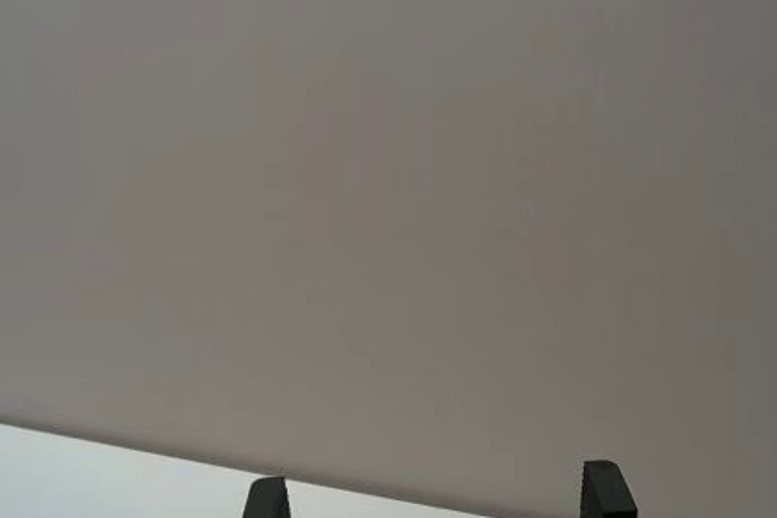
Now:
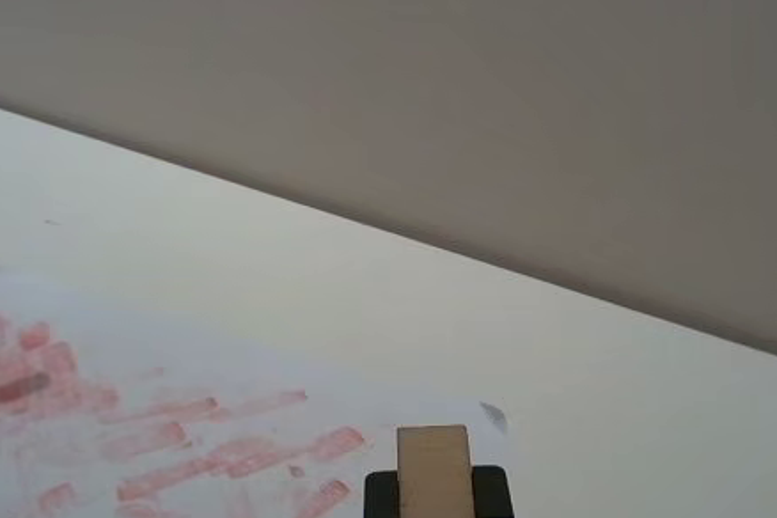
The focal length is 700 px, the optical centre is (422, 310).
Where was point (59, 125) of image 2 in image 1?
[36, 428]
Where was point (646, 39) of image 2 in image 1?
[517, 321]
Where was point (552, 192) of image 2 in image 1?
[468, 441]
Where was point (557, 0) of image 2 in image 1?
[446, 300]
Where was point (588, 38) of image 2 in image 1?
[474, 324]
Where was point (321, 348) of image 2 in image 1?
out of view
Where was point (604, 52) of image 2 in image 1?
[488, 333]
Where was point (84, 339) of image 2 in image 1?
out of view
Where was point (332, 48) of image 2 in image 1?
[275, 348]
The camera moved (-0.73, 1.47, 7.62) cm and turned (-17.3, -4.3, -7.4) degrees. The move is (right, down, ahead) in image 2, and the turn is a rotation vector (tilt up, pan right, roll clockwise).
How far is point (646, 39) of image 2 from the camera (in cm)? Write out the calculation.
In image 1: (517, 321)
Lens distortion: small
Corrected for the turn = (517, 321) rotated by (17.3, 4.3, 7.4) degrees = (588, 120)
Parallax in y = 120 − 39 = 81 px
Pixels from centre = 120 − 310 = -190 px
Depth = (focal length × move down − pixels from centre × move ahead) ÷ parallax = (700 × 1.47 − (-190) × 7.62) ÷ 81 = (1029 − (-1447.8)) ÷ 81 = 2476.8 ÷ 81 = 30.6 cm
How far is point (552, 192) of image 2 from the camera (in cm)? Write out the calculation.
In image 1: (468, 441)
Lens distortion: small
Corrected for the turn = (468, 441) rotated by (17.3, 4.3, 7.4) degrees = (517, 237)
Parallax in y = 237 − 192 = 45 px
Pixels from centre = 237 − 310 = -73 px
Depth = (focal length × move down − pixels from centre × move ahead) ÷ parallax = (700 × 1.47 − (-73) × 7.62) ÷ 45 = (1029 − (-556.26)) ÷ 45 = 1585.26 ÷ 45 = 35.2 cm
